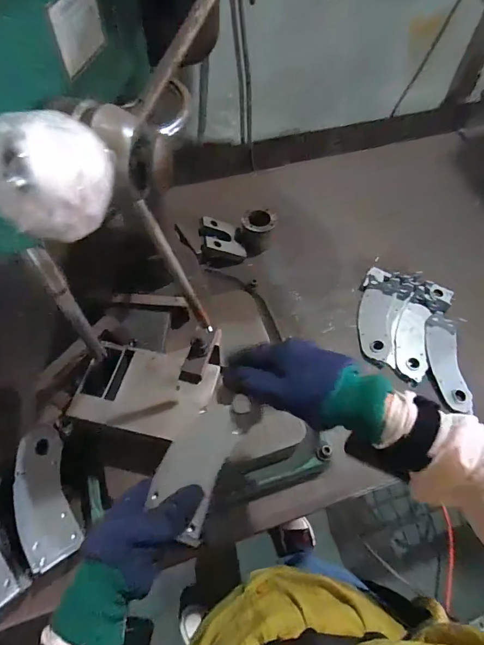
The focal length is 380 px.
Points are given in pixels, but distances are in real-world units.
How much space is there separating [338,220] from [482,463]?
2.311 ft

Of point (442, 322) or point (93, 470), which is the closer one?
point (93, 470)

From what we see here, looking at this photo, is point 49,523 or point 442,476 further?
point 49,523

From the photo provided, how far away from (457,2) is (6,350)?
157.7 centimetres

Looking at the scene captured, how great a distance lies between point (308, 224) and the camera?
92.2 centimetres

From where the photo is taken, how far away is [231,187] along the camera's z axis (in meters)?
0.907

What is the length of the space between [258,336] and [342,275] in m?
0.302

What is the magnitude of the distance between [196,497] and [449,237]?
0.930 metres

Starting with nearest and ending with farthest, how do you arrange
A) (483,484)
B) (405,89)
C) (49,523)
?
(483,484) → (49,523) → (405,89)

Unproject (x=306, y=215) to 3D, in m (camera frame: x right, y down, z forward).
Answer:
(0.156, -0.258, 0.922)

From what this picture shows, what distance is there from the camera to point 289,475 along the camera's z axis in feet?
1.930

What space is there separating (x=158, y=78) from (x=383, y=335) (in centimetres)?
59.0

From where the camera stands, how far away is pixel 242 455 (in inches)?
23.16

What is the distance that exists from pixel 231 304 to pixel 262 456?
25.8cm

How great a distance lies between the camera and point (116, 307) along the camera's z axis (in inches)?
24.77

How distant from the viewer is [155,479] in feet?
1.280

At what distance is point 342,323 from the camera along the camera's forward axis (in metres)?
0.762

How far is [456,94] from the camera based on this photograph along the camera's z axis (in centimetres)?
139.7

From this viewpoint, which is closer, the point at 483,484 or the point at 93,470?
the point at 483,484

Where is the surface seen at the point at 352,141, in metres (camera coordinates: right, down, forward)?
(0.429, -0.705, 1.487)

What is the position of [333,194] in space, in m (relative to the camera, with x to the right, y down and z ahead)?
(0.221, -0.307, 0.918)

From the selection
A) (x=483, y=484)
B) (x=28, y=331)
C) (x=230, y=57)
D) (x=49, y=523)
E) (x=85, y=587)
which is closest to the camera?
(x=483, y=484)

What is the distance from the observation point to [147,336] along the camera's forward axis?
624 mm
